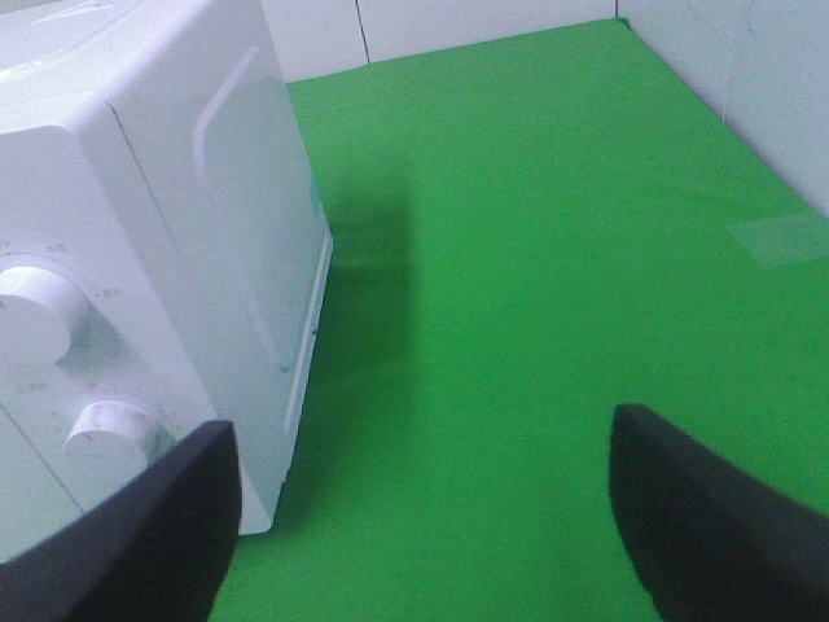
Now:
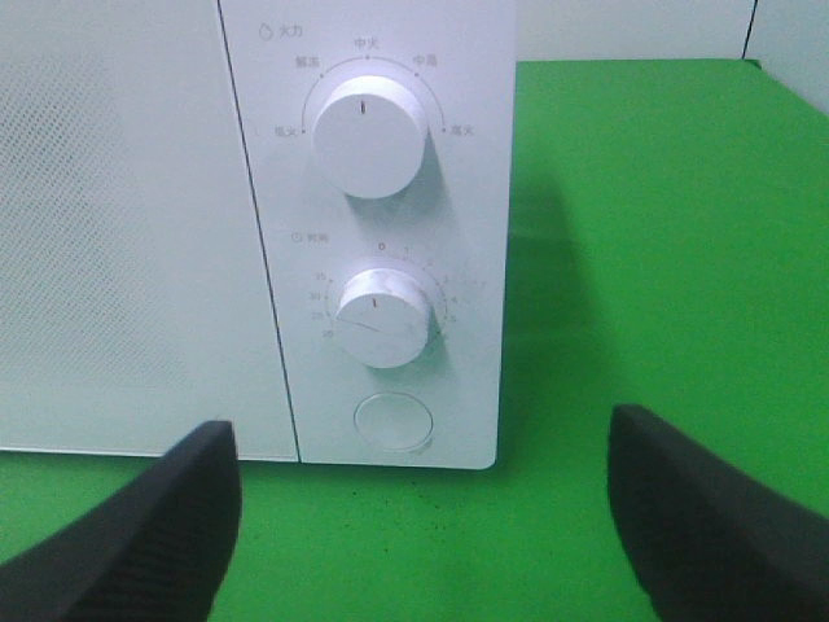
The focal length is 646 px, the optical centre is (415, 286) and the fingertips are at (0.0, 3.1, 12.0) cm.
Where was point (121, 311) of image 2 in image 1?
out of view
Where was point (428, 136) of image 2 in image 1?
[83, 303]
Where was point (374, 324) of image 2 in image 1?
[97, 452]
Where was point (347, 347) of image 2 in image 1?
[85, 471]
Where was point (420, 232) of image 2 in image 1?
[118, 370]
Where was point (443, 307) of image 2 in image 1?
[166, 421]
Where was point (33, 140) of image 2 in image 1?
out of view
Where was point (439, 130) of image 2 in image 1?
[93, 295]
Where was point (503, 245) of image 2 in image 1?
[189, 366]
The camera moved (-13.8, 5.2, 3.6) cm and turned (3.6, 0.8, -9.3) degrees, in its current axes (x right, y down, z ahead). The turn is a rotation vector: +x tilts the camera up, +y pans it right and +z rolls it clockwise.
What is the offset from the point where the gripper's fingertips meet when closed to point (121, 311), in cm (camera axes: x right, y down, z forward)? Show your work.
Match in image 1: out of view, so can't triangulate
Estimated depth ≈ 26.9 cm
Right of the camera = (x − centre x) × depth / focal length = (121 − 415) × 26.9 / 646 = -12.2 cm
Down from the camera = (y − centre y) × depth / focal length = (311 − 286) × 26.9 / 646 = 1.0 cm
From the fingertips = (right, down, depth) − fingertips = (-12.2, 1.0, 26.9) − (0.0, 3.1, 12.0) = (-12.2, -2.1, 14.9) cm
Between the fingers? no
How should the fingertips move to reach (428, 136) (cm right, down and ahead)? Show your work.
Match in image 1: (83, 303)
Lens distortion: small
Corrected for the turn = (83, 303) rotated by (-3.6, -0.8, 9.3) degrees = (70, 289)
Parallax in x = 70 − 428 = -358 px
Pixels from centre = 70 − 415 = -345 px
Depth = (focal length × move right − pixels from centre × move ahead) / parallax = (646 × (-13.8) − (-345) × 3.6) / (-358) = (-8914.8 − (-1242)) / (-358) = -7672.8 / (-358) = 21.4 cm
Right of the camera = (x − centre x) × depth / focal length = (428 − 415) × 21.4 / 646 = 0.4 cm
Down from the camera = (y − centre y) × depth / focal length = (136 − 286) × 21.4 / 646 = -5.0 cm
From the fingertips = (right, down, depth) − fingertips = (0.4, -5.0, 21.4) − (0.0, 3.1, 12.0) = (0.4, -8.1, 9.4) cm
Between the fingers? no
